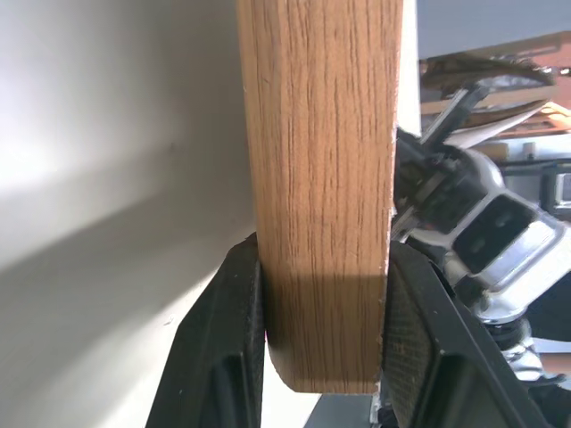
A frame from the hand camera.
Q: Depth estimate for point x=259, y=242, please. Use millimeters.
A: 76 mm
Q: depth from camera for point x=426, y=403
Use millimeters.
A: 61 mm
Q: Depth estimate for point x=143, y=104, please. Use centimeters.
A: 10.8 cm
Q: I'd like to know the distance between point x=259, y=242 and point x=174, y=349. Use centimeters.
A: 2.7 cm
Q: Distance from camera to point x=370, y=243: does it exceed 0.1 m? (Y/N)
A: N
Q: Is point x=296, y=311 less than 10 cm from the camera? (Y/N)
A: Y
